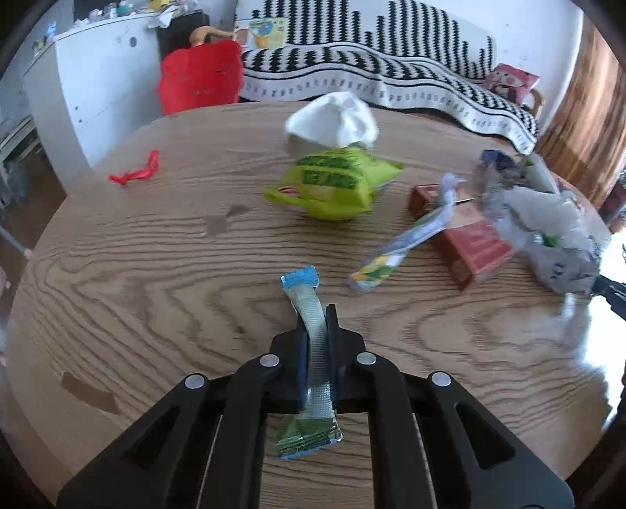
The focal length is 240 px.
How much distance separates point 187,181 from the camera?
207mm

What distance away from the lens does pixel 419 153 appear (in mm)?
260

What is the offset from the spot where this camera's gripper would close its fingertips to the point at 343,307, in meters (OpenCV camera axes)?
(0.017, -0.004, 0.009)

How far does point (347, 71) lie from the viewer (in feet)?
2.17

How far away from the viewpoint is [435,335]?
0.13 m

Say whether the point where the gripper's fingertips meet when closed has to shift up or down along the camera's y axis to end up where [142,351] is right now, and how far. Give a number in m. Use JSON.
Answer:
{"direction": "down", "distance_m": 0.026}

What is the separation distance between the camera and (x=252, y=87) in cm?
69.6

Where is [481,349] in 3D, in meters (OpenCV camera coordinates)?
(0.110, 0.062, 0.122)

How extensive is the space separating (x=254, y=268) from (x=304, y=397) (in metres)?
0.10

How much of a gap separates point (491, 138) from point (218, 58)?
1160mm

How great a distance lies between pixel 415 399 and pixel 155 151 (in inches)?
12.24

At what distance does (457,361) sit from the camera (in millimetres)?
118

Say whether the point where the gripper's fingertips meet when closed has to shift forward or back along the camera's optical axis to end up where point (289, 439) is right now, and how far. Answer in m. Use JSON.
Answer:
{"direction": "back", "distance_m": 0.051}

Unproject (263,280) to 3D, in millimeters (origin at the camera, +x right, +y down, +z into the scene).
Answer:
(-32, 16, 149)

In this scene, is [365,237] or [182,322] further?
[365,237]

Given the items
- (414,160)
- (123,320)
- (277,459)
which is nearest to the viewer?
(277,459)

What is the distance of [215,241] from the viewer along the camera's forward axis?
0.17 meters

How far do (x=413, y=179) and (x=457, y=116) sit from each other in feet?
2.75

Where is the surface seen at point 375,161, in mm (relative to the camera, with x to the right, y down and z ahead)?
(44, -67, 160)

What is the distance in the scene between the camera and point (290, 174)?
0.16 meters

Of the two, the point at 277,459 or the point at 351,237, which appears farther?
the point at 351,237

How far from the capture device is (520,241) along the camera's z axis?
179 mm

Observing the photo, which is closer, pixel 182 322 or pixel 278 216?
pixel 182 322

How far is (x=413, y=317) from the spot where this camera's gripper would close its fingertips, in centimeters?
6.2

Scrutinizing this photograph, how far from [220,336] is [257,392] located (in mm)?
75

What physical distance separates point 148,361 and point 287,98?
89.4 cm

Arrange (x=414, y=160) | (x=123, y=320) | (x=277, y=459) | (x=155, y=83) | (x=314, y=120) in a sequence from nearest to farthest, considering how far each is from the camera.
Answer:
(x=277, y=459) → (x=123, y=320) → (x=314, y=120) → (x=414, y=160) → (x=155, y=83)
